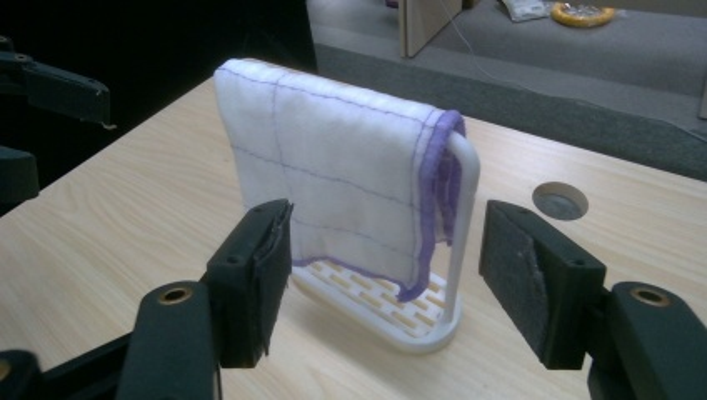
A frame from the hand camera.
For the spot at x=699, y=135 versus the small white slotted rack located at x=417, y=320, the deeper object is the spot at x=699, y=135.
The estimated depth of the spot at x=471, y=62 from the camera is 166.4 centimeters.
From the lens, the spot at x=437, y=197 is about 16.3 centimeters away.
Between the spot at x=102, y=225 and the spot at x=477, y=109, the one closer to the camera is the spot at x=102, y=225.
From the lens, the spot at x=79, y=267 is about 37.4 centimeters away.
A string stretched from the spot at x=437, y=197 to the small white slotted rack located at x=417, y=320 would measure 15.2 centimeters.
The spot at x=92, y=342 lies at roughly 31.8 centimeters from the camera.
